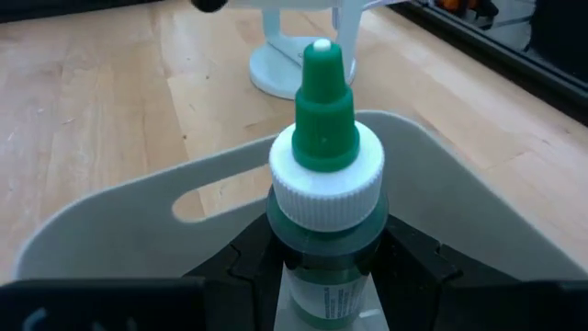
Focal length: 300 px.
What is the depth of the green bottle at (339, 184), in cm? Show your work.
Actual size ≈ 2.6 cm
Edges: (273, 184), (380, 184)
Size in the image = 380 - 273 = 107 px
Depth = focal length × actual size / size in the image = 300 × 2.6 / 107 = 7.3 cm
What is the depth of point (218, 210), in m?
0.189
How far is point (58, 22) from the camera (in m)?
0.374
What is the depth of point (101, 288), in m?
0.035
